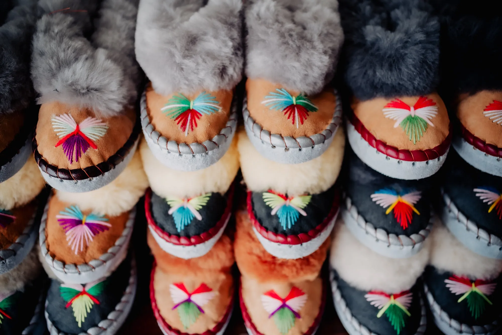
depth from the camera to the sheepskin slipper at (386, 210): 0.44 m
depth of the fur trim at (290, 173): 0.44 m
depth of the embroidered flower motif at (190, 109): 0.39 m
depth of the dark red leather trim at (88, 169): 0.38 m
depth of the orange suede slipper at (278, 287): 0.48 m
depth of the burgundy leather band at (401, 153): 0.38 m
